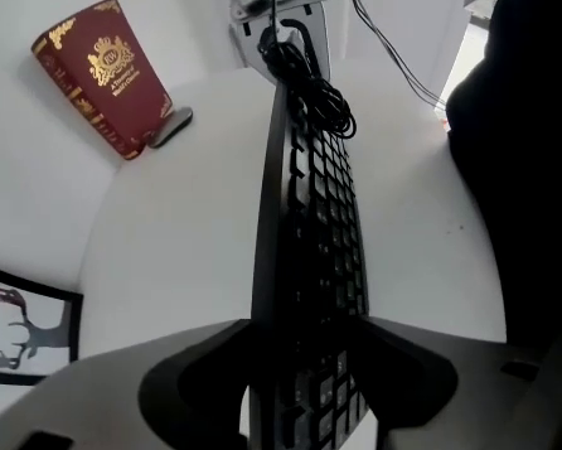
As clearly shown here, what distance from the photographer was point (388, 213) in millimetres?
191

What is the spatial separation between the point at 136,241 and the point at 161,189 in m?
0.085

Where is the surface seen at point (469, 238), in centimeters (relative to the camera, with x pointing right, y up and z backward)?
(21.5, -1.7, -16.0)

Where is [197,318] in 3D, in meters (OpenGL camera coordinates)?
(-0.091, -0.100, -0.185)

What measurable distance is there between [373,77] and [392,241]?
1.172 feet

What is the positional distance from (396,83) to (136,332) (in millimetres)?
599

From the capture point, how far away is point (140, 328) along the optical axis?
191 millimetres

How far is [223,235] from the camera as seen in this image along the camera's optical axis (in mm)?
217

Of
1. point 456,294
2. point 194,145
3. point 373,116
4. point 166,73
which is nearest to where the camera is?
point 456,294

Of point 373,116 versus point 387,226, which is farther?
point 373,116

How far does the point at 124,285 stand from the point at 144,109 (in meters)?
0.333

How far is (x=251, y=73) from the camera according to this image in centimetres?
37.4

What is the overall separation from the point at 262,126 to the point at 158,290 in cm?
27.4

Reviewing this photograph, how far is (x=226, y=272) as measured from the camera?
19.9 centimetres

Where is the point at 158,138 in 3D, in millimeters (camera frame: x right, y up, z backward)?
(-235, 163, -311)

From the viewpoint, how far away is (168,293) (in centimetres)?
20.2

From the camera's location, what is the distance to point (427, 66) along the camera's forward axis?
27.04 inches

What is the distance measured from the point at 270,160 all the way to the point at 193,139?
256 millimetres

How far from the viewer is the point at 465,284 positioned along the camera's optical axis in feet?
0.471

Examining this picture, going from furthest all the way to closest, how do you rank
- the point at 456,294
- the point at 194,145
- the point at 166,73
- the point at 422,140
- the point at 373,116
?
the point at 166,73, the point at 194,145, the point at 373,116, the point at 422,140, the point at 456,294

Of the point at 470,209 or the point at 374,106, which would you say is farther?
the point at 374,106

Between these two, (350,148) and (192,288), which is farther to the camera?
(350,148)

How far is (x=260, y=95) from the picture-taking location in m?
0.323
